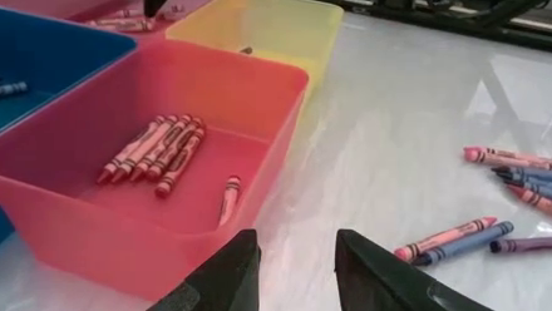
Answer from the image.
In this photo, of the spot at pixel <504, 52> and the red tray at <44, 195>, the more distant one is the spot at pixel <504, 52>.
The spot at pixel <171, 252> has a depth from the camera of seventeen centimetres.
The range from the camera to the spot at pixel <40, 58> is thirty-four centimetres.
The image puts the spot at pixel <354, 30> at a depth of sixty-four centimetres.
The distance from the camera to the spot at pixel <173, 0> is fifty-five centimetres.
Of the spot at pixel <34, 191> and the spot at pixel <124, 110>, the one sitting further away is the spot at pixel <124, 110>.
